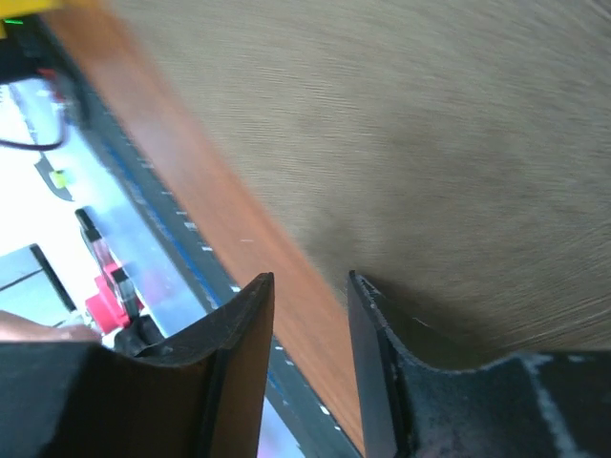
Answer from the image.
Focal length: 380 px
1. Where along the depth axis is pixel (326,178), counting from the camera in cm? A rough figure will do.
approx. 15 cm
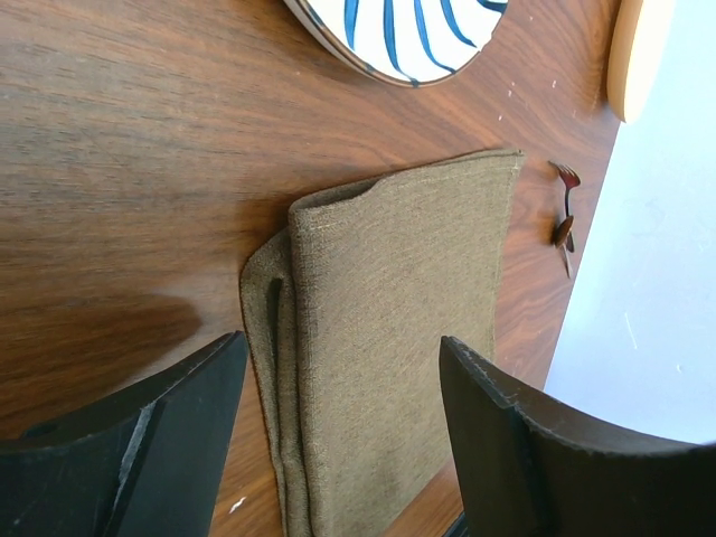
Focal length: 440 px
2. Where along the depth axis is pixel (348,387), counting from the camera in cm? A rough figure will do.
approx. 23 cm
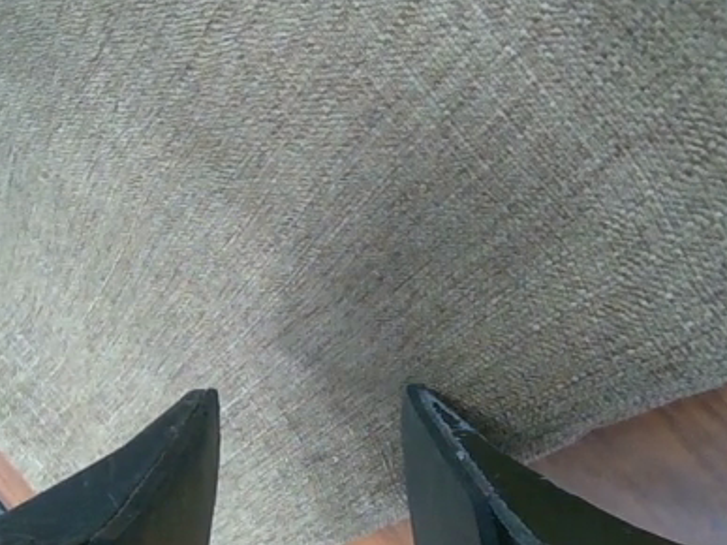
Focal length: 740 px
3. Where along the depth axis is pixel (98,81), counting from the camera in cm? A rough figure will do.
approx. 16 cm
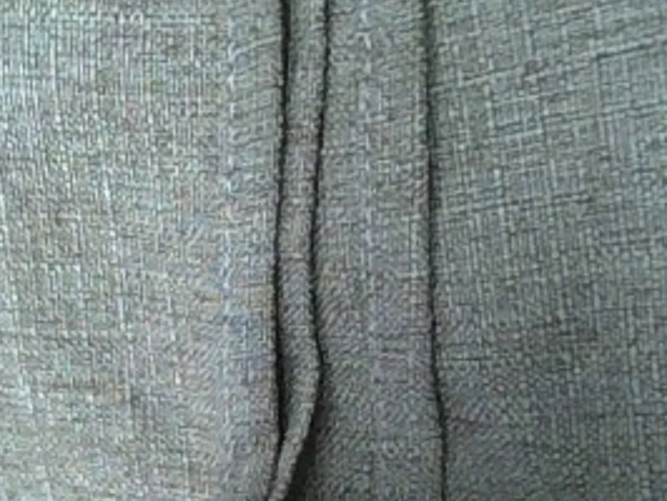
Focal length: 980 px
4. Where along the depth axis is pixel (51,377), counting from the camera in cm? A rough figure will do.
approx. 15 cm
